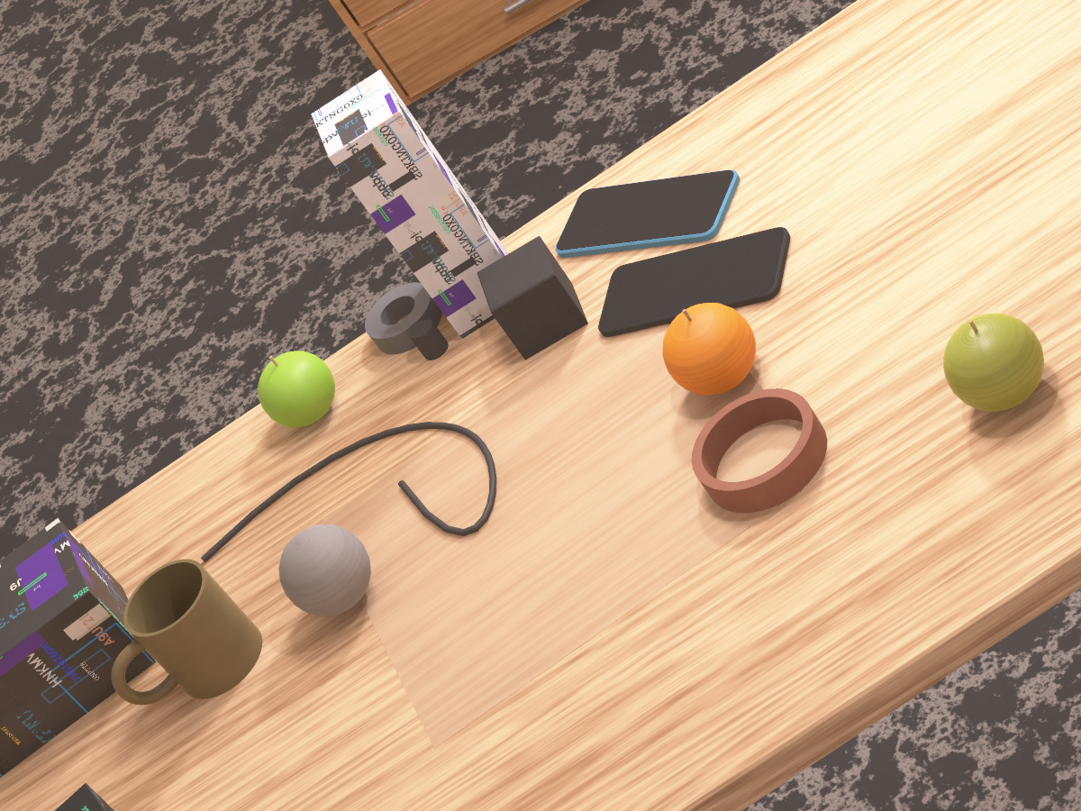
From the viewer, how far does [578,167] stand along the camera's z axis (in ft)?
11.993

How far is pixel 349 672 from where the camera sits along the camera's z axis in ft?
6.066

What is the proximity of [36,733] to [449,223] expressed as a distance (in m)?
0.498

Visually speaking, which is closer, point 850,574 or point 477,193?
point 850,574

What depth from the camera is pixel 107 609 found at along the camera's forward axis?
193.2 centimetres

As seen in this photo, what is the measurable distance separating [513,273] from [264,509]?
271 millimetres

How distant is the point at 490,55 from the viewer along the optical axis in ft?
13.035

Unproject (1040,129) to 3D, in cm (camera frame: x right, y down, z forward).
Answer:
(36.3, -20.0, 188.1)

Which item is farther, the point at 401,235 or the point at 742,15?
the point at 742,15

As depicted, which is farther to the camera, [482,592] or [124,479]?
[124,479]

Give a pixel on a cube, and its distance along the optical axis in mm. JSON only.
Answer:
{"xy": [531, 297], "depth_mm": 1963}

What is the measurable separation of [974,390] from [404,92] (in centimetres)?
241.3

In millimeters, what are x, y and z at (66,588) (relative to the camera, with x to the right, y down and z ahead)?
(-353, 136, 1930)

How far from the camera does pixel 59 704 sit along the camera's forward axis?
1953 mm

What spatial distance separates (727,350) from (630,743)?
0.305 metres

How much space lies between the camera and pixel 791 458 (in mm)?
1736

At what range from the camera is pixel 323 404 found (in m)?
2.055

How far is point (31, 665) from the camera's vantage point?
1.927 metres
